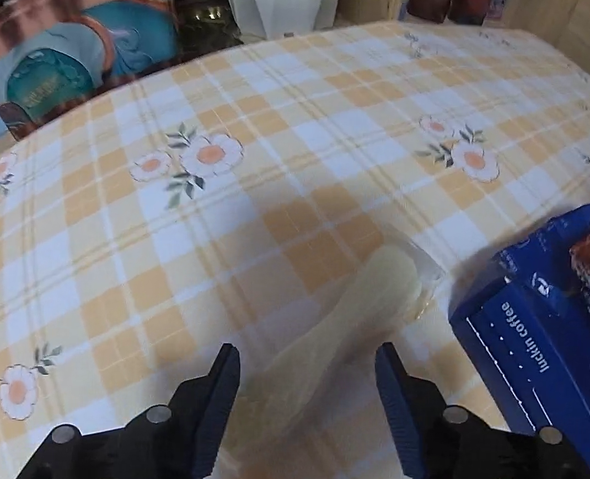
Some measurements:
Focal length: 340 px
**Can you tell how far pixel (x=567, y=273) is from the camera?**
The camera is 15cm from pixel (x=567, y=273).

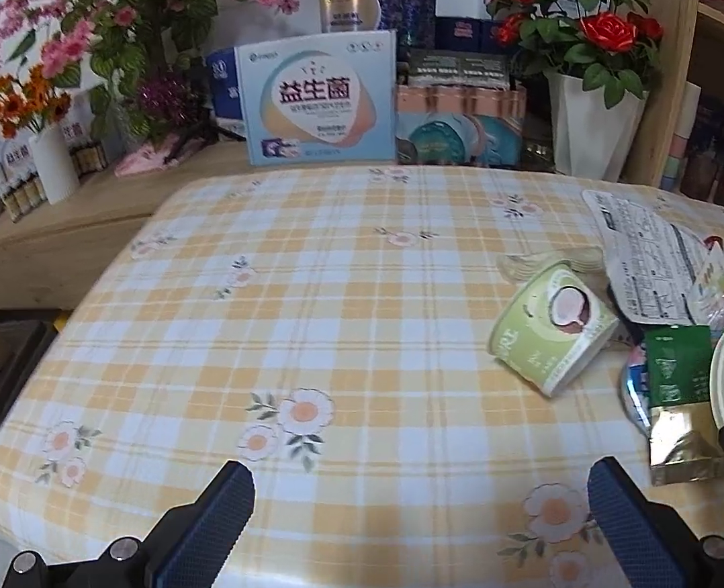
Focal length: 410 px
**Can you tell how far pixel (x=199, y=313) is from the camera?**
The camera is 36cm from pixel (x=199, y=313).

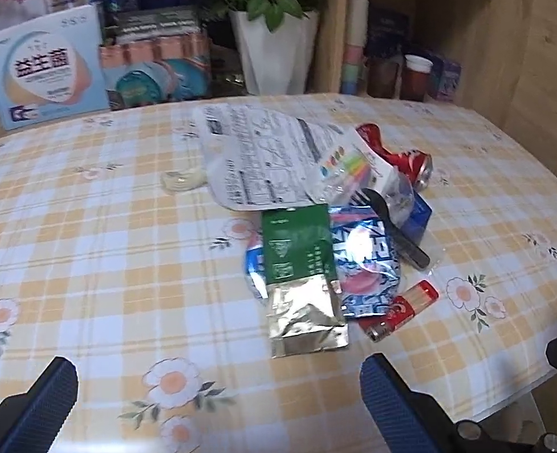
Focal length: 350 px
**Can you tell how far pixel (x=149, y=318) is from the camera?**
The camera is 25cm from pixel (x=149, y=318).

